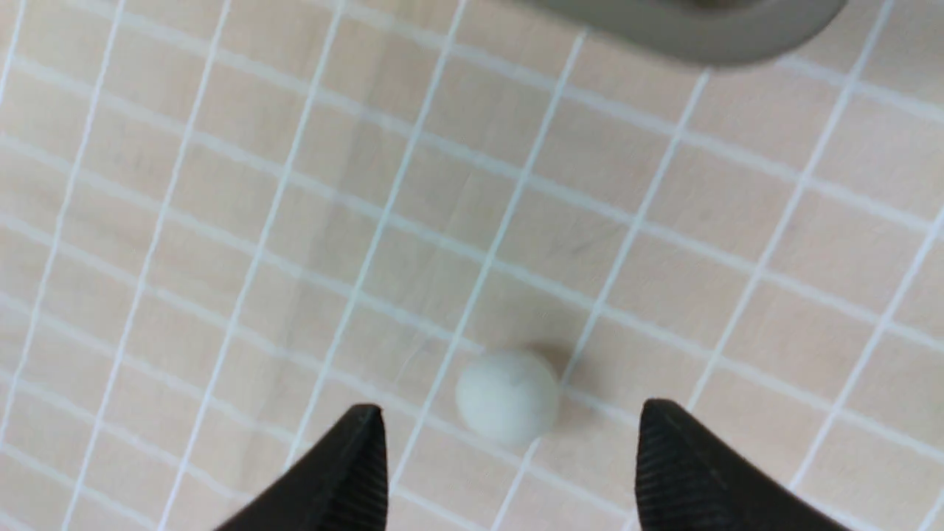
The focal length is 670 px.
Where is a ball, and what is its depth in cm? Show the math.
Position in the image: (506, 389)
Endpoints: (456, 398), (559, 398)
Span in pixels = 559 - 456 = 103 px
Actual span ≈ 4.0 cm
Depth = focal length × actual span / span in pixels = 670 × 4.0 / 103 = 26.0 cm
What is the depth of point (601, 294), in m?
0.265
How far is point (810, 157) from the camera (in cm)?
24.3
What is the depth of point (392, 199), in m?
0.277
